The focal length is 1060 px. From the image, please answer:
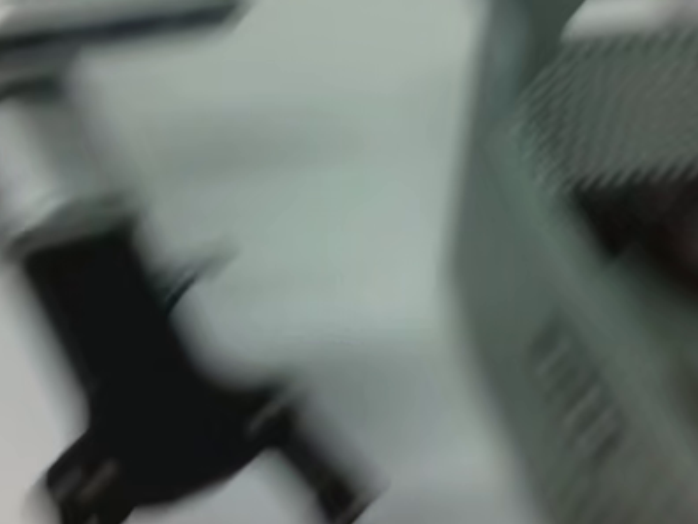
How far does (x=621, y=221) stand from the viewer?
0.56 metres

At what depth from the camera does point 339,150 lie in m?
0.63

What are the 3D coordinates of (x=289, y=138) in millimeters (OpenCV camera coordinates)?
(-35, -74, 633)

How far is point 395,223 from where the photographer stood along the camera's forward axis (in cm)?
59.6

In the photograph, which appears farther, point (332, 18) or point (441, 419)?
point (332, 18)

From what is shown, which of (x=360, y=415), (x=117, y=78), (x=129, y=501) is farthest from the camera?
(x=117, y=78)

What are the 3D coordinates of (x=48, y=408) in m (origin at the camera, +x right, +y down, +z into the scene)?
(-0.139, 0.068, 0.496)

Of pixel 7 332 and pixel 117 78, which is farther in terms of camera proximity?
pixel 117 78

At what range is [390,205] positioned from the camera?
0.60m

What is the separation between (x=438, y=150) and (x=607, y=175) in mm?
120

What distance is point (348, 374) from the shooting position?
52.4cm

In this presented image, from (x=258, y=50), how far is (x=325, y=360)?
0.821 feet

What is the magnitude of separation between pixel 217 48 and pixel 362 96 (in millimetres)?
101

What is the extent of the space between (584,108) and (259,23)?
0.27 meters

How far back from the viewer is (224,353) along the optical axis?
1.723ft

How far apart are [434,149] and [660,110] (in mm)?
152

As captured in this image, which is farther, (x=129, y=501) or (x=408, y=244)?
(x=408, y=244)

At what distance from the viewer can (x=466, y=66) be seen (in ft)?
2.30

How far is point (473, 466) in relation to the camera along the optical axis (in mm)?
495

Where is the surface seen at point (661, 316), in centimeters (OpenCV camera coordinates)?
(16.3, 2.8, 56.6)

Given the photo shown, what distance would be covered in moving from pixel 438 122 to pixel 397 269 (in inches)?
5.03

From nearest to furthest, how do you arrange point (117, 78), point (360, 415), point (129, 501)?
point (129, 501) → point (360, 415) → point (117, 78)

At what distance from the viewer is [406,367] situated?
0.53 meters
